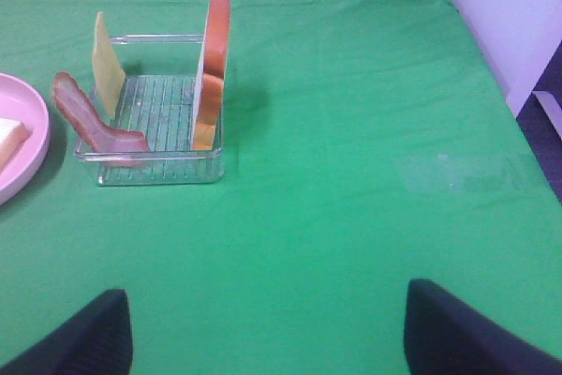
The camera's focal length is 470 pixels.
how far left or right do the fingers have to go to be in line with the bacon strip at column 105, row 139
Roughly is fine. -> Left by 149 millimeters.
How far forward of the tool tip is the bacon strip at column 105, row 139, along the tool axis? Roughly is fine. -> 361 millimeters.
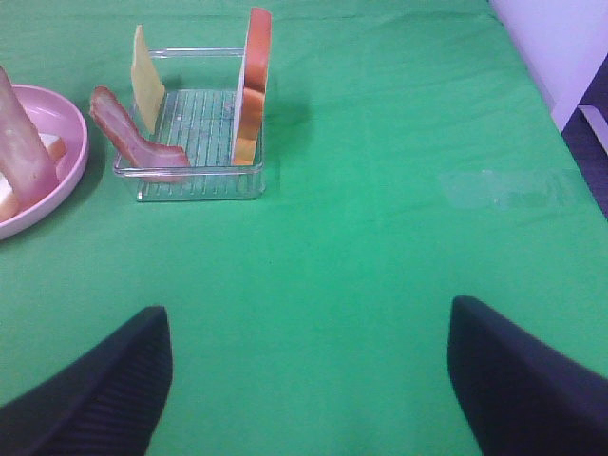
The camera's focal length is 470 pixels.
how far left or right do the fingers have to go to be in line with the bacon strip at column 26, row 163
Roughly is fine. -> Left by 249 millimeters.
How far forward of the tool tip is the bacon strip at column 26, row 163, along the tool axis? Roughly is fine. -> 331 millimeters.
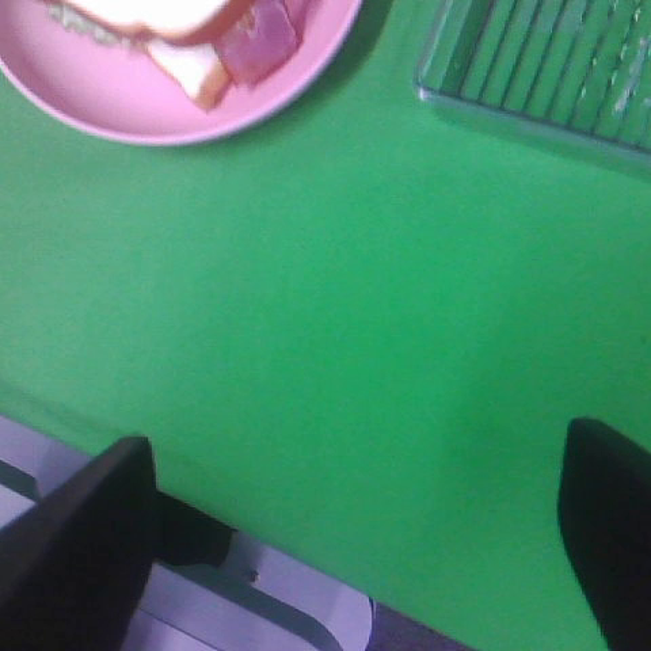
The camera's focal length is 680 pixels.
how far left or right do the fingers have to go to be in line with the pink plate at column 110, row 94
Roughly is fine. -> Left by 117 millimeters.
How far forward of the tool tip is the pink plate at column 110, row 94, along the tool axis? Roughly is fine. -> 270 millimeters.
